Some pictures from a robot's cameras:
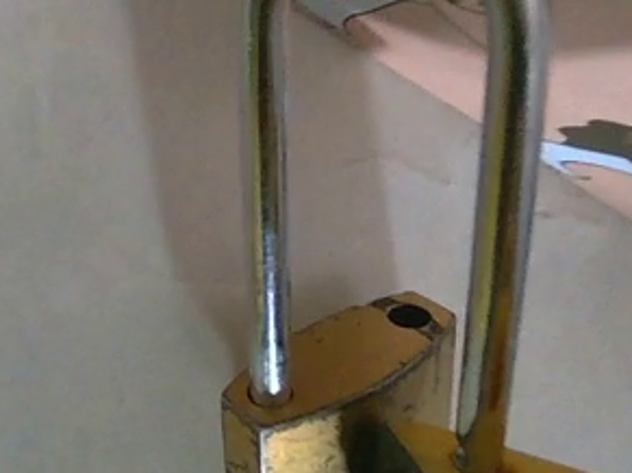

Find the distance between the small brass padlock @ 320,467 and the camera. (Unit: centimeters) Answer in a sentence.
In camera coordinates, the small brass padlock @ 320,467 has a depth of 9.9 cm.
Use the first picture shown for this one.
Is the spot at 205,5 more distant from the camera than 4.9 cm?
yes
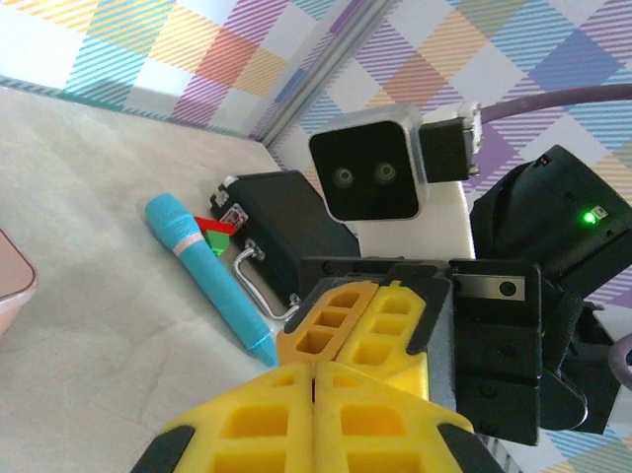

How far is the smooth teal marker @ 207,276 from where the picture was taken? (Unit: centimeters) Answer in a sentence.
The smooth teal marker @ 207,276 lies at roughly 42.7 cm from the camera.
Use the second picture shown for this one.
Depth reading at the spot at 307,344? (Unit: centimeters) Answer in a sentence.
The distance between the camera and the spot at 307,344 comes out to 12.7 cm.
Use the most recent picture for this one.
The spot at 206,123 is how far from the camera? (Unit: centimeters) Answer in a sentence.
Measured from the camera, the spot at 206,123 is 74.1 cm away.
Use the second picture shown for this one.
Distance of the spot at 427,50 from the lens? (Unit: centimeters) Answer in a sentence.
The distance between the lens and the spot at 427,50 is 70.7 cm.
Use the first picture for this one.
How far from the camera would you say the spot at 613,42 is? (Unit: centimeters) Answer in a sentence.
The picture puts the spot at 613,42 at a depth of 8.5 cm.
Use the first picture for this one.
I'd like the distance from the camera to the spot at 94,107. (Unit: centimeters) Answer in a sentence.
The spot at 94,107 lies at roughly 10.3 cm from the camera.
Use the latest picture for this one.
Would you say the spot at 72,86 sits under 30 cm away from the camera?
no
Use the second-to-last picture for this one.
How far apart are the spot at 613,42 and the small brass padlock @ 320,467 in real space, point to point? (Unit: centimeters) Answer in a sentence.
In the real scene, the spot at 613,42 and the small brass padlock @ 320,467 are separated by 5.4 cm, point to point.
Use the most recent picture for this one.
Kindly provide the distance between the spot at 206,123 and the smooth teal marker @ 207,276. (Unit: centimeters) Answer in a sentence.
Taking depth into account, the spot at 206,123 and the smooth teal marker @ 207,276 are 41.8 cm apart.
